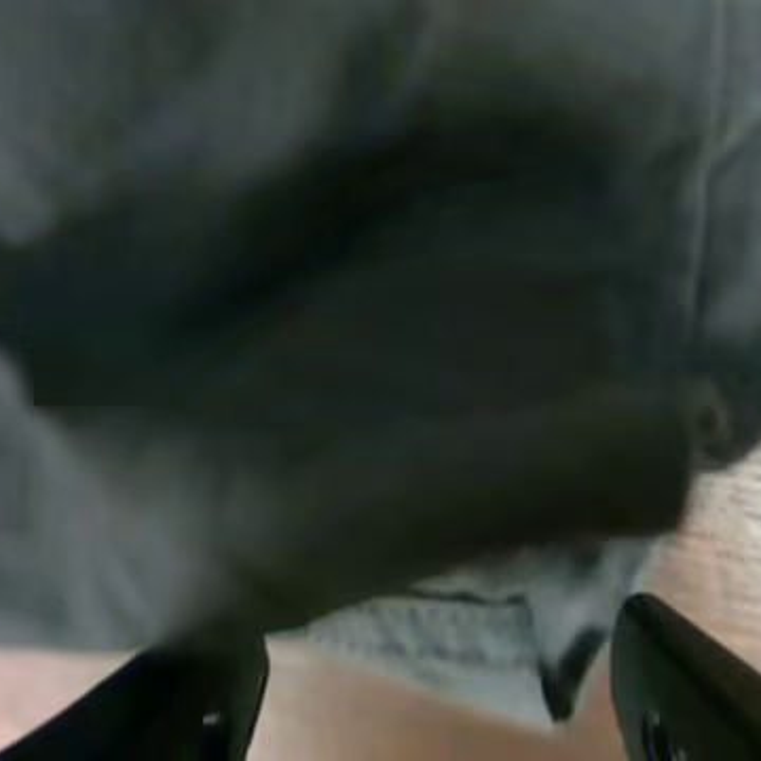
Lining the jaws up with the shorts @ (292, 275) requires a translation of 2 cm to the left and 4 cm up.
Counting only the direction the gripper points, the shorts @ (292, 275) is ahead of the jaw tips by 3 cm.
